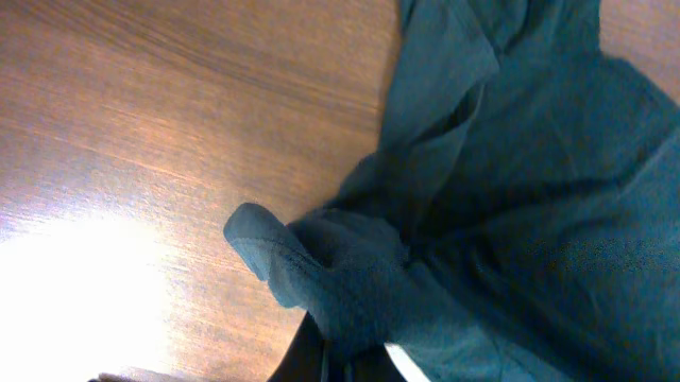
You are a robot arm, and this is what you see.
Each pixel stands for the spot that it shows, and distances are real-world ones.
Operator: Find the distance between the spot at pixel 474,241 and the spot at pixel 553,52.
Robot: 8.3 inches.
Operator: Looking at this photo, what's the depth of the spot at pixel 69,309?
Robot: 13.0 inches.
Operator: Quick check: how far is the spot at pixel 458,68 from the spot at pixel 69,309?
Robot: 17.6 inches.
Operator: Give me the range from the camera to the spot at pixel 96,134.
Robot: 12.8 inches.
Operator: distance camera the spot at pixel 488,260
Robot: 13.5 inches.
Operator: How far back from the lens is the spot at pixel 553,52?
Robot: 13.8 inches.
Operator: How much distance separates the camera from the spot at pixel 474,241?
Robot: 13.6 inches.
